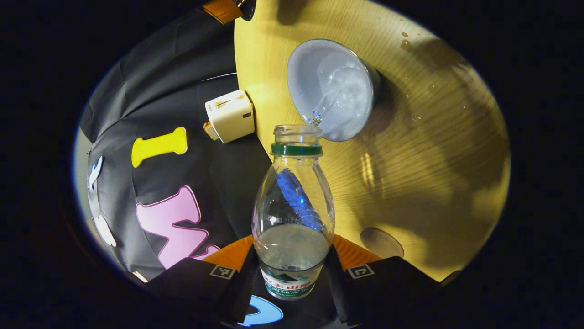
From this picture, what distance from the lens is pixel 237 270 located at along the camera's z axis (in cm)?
6.4

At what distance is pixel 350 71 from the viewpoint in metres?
0.072

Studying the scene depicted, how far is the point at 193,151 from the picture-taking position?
50.3cm

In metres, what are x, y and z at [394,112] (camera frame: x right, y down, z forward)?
(0.091, -0.054, 0.097)

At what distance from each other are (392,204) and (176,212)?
0.578 metres

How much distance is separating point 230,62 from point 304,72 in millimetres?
567

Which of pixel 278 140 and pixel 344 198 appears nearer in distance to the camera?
pixel 278 140

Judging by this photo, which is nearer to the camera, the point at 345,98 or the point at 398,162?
the point at 345,98

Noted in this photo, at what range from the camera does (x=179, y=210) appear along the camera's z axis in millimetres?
371

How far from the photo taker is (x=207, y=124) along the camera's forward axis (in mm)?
508

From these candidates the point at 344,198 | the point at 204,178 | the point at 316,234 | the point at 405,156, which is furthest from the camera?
the point at 204,178

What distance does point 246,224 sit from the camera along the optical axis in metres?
0.427

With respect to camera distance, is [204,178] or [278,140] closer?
[278,140]

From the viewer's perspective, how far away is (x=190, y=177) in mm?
448

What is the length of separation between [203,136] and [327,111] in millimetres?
628

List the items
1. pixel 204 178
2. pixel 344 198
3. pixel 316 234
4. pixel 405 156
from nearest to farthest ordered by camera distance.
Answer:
pixel 316 234
pixel 405 156
pixel 344 198
pixel 204 178

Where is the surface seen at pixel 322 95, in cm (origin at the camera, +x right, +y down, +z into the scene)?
(2.6, -6.7, 10.7)

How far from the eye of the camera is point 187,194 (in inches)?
16.15

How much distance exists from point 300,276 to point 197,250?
0.445m

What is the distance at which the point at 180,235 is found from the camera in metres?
0.327

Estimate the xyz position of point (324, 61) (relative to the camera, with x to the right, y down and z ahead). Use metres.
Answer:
(0.025, -0.090, 0.080)

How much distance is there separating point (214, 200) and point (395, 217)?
0.499 m

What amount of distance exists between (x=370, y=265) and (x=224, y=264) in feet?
0.314
